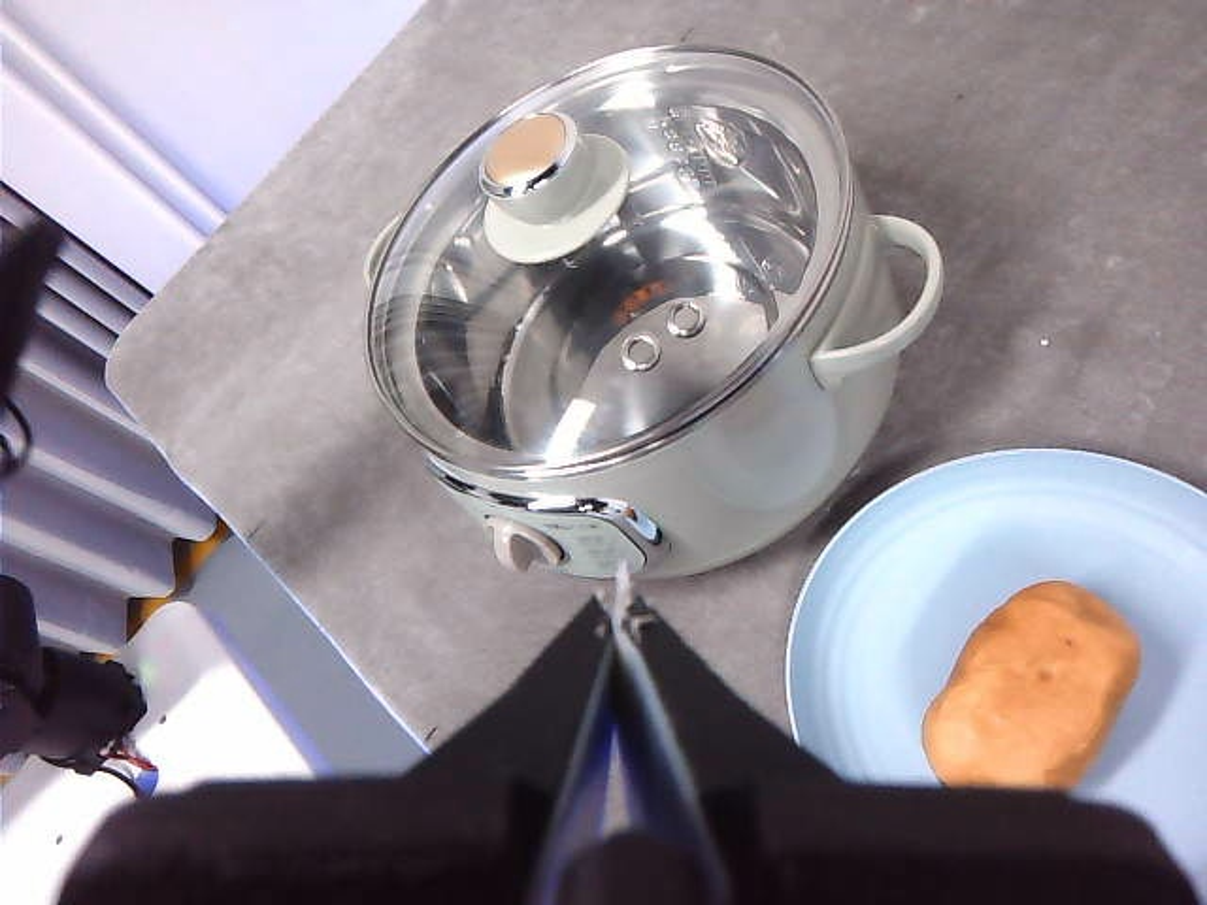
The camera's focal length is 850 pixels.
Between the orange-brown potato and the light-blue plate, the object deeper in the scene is the light-blue plate.
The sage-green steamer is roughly 22.0 cm across.
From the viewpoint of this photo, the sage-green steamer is 36.4 cm away.
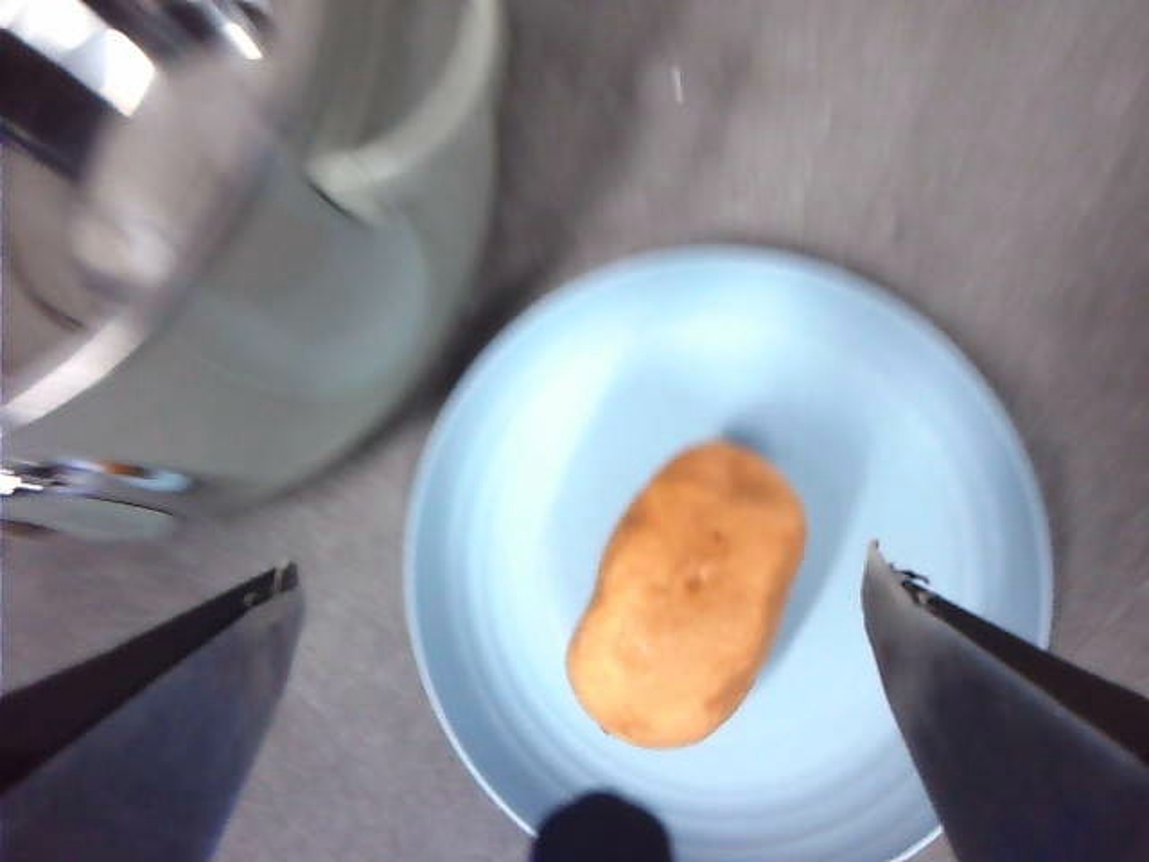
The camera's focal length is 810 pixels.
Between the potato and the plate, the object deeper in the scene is the plate.
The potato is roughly 5.4 cm across.
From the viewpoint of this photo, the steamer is 22.6 cm away.
